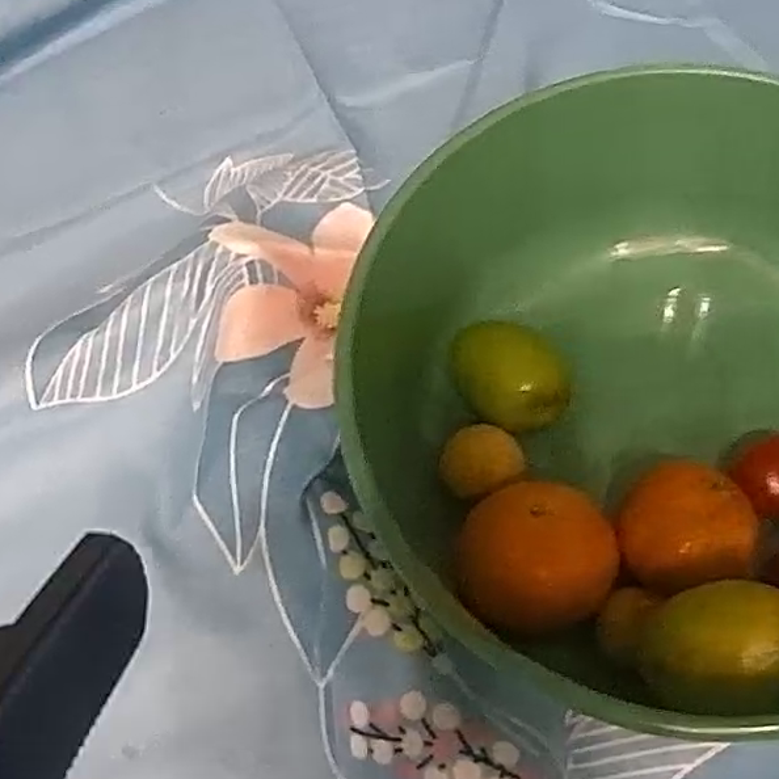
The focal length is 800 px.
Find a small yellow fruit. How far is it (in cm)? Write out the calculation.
Position in the image: (484, 459)
Endpoints: (439, 477), (516, 441)
Apparent span = √((516 - 439)² + (477 - 441)²) = 85 px
Physical span ≈ 2.6 cm
Depth = focal length · physical span / apparent span = 800 · 2.6 / 85 = 24.5 cm
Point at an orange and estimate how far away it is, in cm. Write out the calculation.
Position in the image: (535, 554)
Endpoints: (455, 558), (618, 558)
Apparent span = 618 - 455 = 163 px
Physical span ≈ 4.5 cm
Depth = focal length · physical span / apparent span = 800 · 4.5 / 163 = 22.1 cm
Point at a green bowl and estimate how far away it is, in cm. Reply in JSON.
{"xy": [739, 252], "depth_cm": 29.2}
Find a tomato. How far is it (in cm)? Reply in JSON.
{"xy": [775, 471], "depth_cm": 23.4}
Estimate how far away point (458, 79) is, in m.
0.371
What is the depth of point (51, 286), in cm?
31.3
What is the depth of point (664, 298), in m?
0.291
